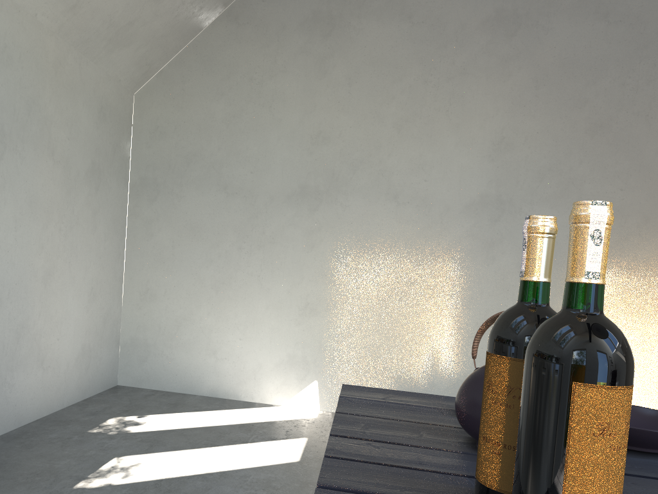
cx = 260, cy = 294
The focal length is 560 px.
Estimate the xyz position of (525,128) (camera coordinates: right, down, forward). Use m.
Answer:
(1.89, -1.17, 3.96)

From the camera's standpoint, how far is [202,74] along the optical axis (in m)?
4.40

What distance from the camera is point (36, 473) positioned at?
2.67 meters

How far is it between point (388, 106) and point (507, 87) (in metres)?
0.82

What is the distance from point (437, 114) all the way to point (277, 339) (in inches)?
80.3

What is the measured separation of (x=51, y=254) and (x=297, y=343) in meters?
1.88

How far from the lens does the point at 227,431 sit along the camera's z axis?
3.58 meters

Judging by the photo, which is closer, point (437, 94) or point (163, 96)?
point (437, 94)

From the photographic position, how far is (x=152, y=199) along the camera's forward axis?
4509mm

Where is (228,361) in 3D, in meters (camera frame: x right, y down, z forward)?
(-0.25, 0.53, 4.43)

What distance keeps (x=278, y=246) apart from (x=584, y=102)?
2.35 metres

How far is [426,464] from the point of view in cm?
81

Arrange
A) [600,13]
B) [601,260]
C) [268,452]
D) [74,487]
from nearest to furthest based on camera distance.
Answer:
[601,260] → [74,487] → [268,452] → [600,13]

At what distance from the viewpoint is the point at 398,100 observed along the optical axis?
13.5 feet

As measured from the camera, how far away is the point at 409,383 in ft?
13.7

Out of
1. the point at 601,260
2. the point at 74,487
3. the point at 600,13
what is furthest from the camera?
the point at 600,13

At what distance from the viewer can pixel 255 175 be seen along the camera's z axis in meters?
4.34

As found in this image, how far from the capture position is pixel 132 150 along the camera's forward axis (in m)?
4.53

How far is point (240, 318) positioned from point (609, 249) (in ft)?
8.75

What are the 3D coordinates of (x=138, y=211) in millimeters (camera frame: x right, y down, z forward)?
(-970, -675, 4537)

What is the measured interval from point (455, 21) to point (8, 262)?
345 cm

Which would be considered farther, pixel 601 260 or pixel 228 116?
pixel 228 116

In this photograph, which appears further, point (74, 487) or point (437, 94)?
point (437, 94)
